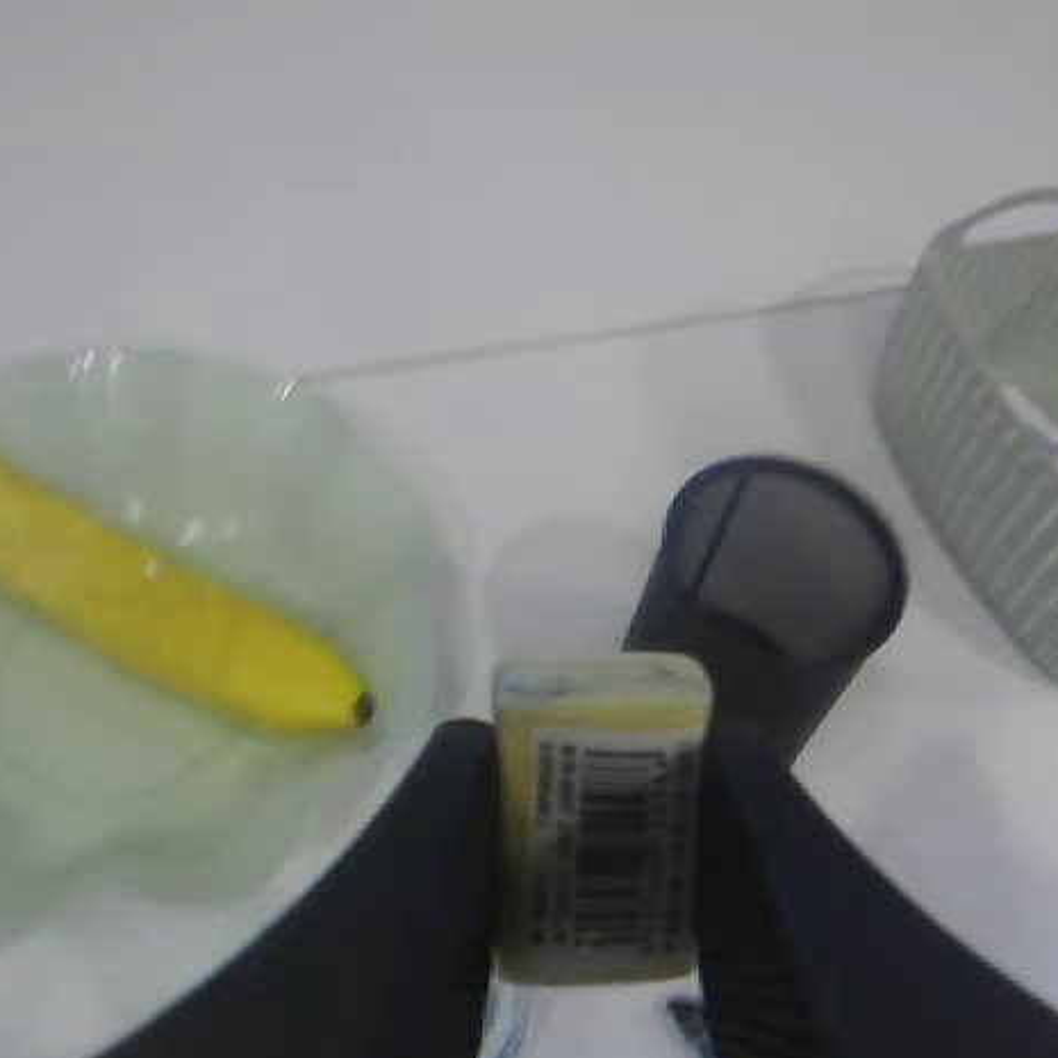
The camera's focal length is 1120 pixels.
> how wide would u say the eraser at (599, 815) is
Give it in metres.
Approximately 0.019 metres
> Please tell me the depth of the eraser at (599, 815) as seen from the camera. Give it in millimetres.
Approximately 110 millimetres
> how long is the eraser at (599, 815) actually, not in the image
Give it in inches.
Approximately 1.3 inches
